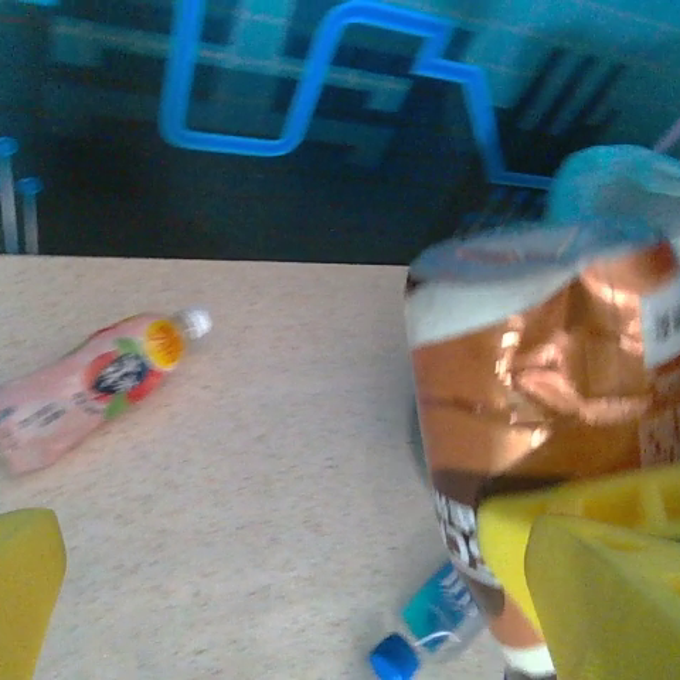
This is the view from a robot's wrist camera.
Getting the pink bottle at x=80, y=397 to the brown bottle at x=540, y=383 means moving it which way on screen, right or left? Right.
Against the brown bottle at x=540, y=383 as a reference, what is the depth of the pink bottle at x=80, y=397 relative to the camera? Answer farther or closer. Farther.
